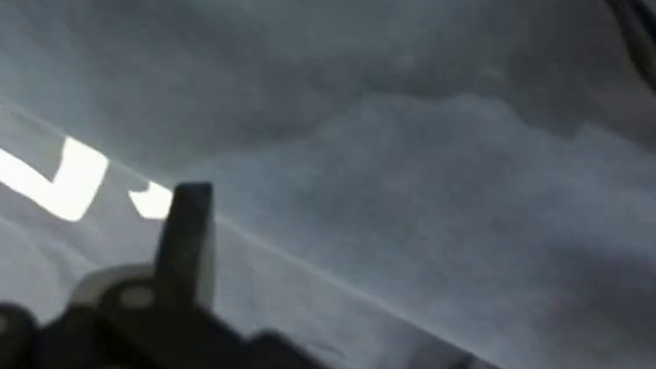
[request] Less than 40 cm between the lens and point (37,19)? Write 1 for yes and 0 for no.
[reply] 1
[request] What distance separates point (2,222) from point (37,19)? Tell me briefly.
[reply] approx 14.8 cm
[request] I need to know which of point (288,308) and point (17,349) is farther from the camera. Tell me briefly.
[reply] Looks like point (288,308).
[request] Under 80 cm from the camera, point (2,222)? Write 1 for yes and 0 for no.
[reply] 1
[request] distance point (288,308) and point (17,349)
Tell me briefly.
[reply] Roughly 21.2 cm.
